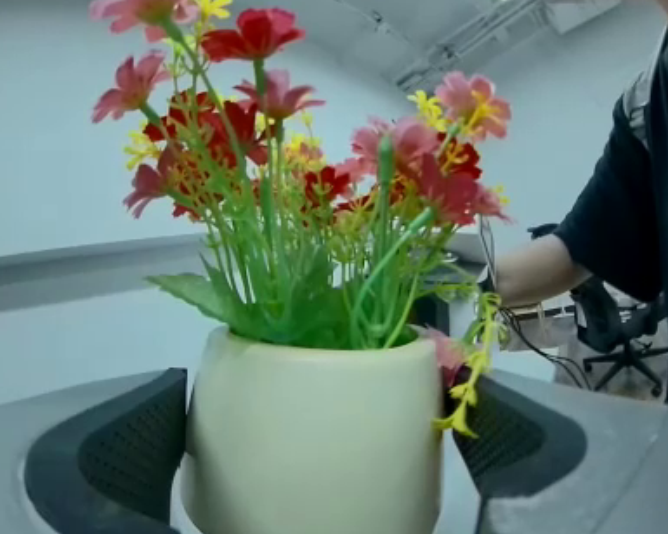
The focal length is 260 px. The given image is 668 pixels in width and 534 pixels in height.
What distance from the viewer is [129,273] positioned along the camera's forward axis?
0.864 m

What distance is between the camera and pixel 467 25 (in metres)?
1.709

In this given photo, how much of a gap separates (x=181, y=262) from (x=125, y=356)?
43.1 centimetres

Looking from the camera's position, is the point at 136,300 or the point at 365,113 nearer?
the point at 136,300

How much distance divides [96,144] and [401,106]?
2705 mm

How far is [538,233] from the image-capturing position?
1272 mm

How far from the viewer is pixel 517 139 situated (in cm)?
246.3

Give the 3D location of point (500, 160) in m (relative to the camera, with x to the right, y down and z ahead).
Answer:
(2.009, -1.242, 2.677)

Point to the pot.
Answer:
(316, 455)

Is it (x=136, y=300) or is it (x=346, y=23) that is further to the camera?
(x=346, y=23)

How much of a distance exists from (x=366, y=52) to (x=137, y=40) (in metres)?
2.029

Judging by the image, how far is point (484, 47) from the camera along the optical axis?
2272 mm

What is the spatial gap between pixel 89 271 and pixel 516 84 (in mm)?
4011

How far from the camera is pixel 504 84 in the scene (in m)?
2.356

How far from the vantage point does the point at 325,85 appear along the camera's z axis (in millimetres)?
1683

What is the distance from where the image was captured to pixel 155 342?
0.881 meters

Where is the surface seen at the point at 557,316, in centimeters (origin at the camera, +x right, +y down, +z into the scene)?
(250.2, 60.5, 243.1)

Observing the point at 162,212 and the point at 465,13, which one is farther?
the point at 465,13
